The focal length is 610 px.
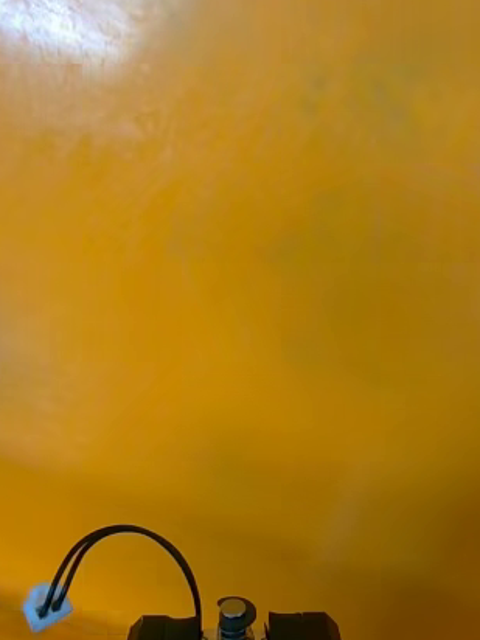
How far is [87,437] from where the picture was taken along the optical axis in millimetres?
179

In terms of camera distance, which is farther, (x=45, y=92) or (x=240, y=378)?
(x=240, y=378)

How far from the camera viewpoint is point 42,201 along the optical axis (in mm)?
158

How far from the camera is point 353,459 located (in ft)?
0.600

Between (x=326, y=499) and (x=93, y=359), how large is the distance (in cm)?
8.3

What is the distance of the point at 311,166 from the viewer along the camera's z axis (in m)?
0.157

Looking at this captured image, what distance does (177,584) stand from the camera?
0.196 m

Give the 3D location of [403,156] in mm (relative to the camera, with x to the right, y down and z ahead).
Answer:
(41, -41, 157)

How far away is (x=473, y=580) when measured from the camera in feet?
0.649

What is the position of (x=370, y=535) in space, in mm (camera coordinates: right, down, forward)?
(42, 69, 191)

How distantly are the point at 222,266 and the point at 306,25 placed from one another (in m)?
0.062

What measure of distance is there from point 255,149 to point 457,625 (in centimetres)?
17.1

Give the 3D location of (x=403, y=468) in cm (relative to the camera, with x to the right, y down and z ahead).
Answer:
(5.0, 4.5, 18.4)

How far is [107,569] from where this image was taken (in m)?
0.193

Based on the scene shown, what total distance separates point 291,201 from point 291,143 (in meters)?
0.014

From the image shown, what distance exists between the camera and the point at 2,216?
159mm

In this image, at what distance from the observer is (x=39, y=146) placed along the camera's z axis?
0.505ft

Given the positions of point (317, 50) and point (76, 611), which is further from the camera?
point (76, 611)

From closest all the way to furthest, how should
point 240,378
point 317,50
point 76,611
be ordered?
point 317,50
point 240,378
point 76,611

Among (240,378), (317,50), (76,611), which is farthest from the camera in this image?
(76,611)

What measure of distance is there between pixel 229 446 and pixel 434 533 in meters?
0.073

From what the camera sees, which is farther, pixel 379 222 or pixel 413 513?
pixel 413 513
